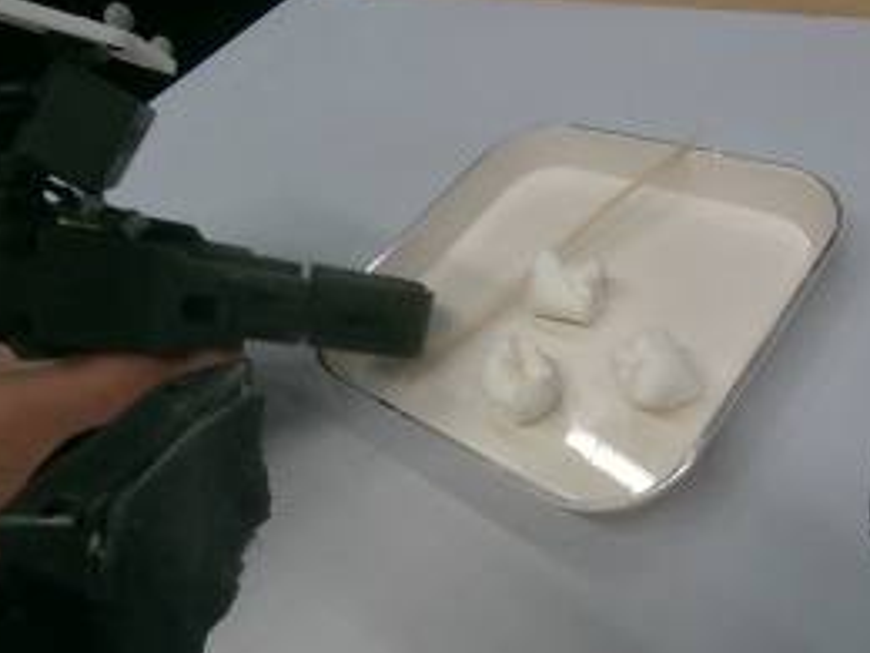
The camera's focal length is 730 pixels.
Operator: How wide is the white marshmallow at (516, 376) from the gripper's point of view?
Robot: About 0.026 metres.
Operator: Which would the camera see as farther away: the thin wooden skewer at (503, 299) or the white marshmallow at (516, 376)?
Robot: The thin wooden skewer is further.
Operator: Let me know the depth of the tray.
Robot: It's 0.272 metres away.
